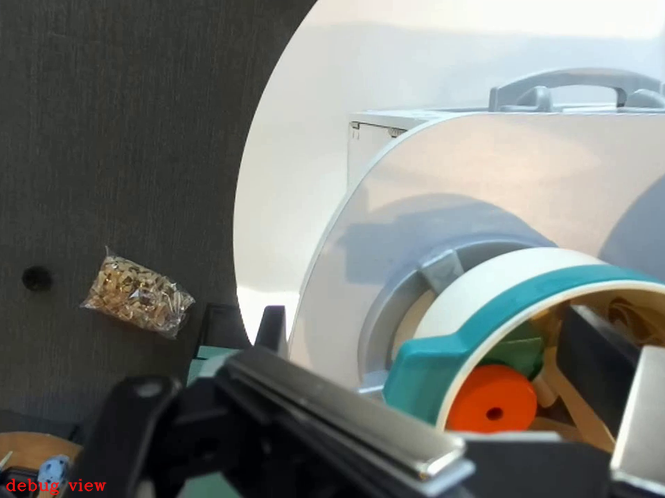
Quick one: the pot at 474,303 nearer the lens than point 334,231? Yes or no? Yes
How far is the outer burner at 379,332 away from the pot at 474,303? Somewhere around 67 mm.
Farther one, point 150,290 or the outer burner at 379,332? It's point 150,290.
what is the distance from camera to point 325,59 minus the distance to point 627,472 My estimate is 558 mm.
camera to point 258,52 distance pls Somewhere near 1320 mm.
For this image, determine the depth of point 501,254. 242 mm from the camera.
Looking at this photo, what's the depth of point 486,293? Point 486,293 sits about 195 mm away.
